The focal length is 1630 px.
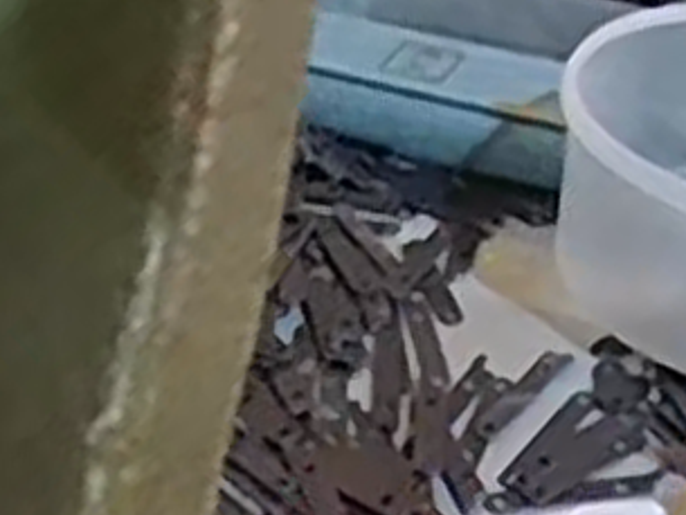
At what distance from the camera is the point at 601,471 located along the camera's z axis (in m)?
0.47

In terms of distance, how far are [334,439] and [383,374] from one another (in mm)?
37

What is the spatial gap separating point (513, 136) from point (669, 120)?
7.1 centimetres

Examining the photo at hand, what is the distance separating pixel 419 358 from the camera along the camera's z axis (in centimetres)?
52.6

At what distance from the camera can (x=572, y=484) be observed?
0.47m

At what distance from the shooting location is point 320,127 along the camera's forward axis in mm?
624

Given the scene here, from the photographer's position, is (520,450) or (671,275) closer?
(520,450)

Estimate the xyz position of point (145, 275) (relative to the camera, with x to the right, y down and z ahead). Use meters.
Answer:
(-0.013, 0.001, 0.112)

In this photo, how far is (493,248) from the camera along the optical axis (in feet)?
1.90

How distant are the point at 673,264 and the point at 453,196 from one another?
104 millimetres

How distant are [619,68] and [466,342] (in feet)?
0.50

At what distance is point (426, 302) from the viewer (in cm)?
55.1

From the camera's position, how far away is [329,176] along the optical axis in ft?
2.00

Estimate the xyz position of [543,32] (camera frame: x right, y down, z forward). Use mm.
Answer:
(83, -93, 679)

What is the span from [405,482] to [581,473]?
0.05 metres

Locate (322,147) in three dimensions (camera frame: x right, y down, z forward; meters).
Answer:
(-0.007, -0.041, 0.617)

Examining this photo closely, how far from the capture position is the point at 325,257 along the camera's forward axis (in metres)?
0.56

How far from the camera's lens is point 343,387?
0.51 meters

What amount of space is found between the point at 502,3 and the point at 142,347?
58.5 centimetres
